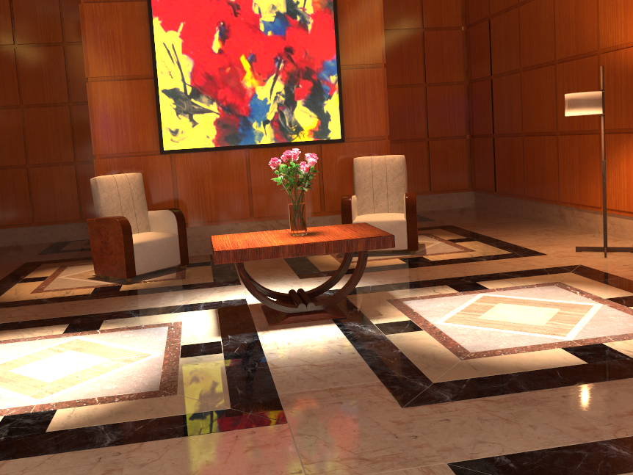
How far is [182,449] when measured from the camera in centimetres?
260

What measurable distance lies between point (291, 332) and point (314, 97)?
361cm

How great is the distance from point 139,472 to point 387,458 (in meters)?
0.92

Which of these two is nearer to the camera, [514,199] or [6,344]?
[6,344]

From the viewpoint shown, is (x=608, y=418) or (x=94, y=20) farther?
(x=94, y=20)

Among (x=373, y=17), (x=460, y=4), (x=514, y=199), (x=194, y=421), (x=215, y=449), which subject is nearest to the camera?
(x=215, y=449)

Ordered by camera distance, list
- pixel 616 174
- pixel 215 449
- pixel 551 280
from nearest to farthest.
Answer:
1. pixel 215 449
2. pixel 551 280
3. pixel 616 174

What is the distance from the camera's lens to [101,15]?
655 centimetres

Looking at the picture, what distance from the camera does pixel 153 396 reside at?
10.4 ft

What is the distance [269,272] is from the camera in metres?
5.95

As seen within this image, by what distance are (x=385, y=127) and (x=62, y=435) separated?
5.26 meters

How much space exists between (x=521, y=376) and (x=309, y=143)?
14.3 ft

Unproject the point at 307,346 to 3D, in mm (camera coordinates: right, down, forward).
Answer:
(-54, 626, 3796)

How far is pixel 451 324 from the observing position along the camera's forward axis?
13.3 feet

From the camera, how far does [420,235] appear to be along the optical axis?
7565 millimetres

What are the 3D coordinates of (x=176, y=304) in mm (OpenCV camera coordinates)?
(-1067, 508, 4970)

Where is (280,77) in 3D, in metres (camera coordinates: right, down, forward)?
(-0.39, -1.72, 6.91)

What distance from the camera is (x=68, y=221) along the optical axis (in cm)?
889

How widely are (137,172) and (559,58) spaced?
4.80 metres

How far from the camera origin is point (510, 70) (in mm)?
8334

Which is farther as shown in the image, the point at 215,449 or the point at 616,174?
the point at 616,174

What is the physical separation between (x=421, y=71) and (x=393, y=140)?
3.58 feet

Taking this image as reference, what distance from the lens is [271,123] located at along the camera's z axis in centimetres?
696
